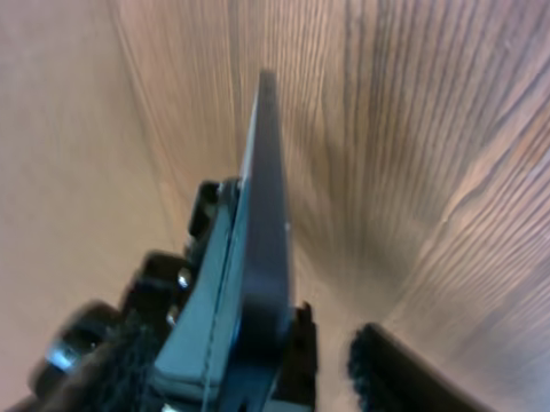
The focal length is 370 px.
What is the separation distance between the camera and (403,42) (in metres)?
0.235

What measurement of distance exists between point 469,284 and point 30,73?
443 mm

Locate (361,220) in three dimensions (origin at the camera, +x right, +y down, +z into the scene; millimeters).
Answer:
(81, 13, 351)

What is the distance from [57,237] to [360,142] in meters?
0.383

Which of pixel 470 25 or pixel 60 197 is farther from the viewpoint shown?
pixel 60 197

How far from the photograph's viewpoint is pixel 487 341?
35.2cm

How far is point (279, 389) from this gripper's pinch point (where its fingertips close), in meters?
0.074

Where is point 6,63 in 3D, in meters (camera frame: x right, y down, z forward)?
(-0.241, -0.128, 0.322)

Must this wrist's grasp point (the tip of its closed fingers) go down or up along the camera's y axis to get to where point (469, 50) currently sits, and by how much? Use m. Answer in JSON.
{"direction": "up", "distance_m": 0.124}

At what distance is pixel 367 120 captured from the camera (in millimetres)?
284

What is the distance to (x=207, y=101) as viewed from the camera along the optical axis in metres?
0.379

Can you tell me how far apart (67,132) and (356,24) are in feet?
1.072

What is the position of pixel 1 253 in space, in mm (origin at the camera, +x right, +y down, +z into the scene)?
(-303, 53, 398)

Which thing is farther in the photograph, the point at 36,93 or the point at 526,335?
the point at 36,93

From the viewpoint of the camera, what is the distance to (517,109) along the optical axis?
0.724ft

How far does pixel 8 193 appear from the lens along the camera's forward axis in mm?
375

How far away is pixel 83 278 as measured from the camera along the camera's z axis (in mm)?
521

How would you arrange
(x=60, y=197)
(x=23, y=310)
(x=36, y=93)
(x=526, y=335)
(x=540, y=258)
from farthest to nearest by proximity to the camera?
(x=23, y=310), (x=60, y=197), (x=36, y=93), (x=526, y=335), (x=540, y=258)

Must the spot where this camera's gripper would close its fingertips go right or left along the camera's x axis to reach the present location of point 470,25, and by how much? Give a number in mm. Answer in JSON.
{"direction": "right", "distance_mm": 112}

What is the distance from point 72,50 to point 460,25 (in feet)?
1.152

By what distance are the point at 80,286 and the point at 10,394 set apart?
175 mm

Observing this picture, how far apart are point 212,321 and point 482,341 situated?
32.1cm

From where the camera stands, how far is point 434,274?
0.339m

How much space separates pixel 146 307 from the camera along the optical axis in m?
0.182

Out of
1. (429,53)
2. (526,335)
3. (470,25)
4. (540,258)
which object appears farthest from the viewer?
(526,335)

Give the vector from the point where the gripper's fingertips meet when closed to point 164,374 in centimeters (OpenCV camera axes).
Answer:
(-3.9, 3.0, 4.6)

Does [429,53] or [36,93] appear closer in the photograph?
[429,53]
